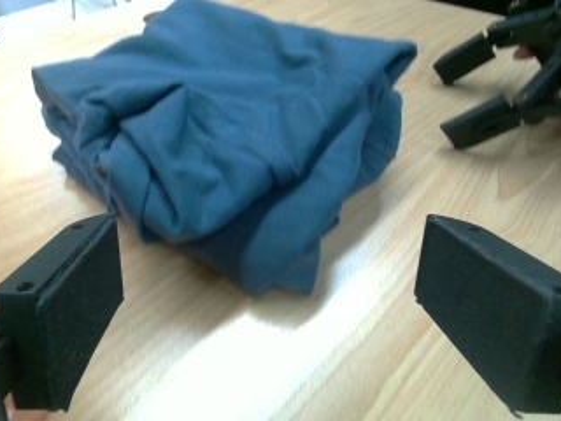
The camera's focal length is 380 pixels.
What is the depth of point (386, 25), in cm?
41.7
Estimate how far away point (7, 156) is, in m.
0.285
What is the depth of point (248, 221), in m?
0.175
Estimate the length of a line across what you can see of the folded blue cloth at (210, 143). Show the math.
True size ≈ 21.8 cm
Opposite edges: (42, 109), (379, 177)
Size in pixels = √((379 - 42)² + (177 - 109)²) = 344 px
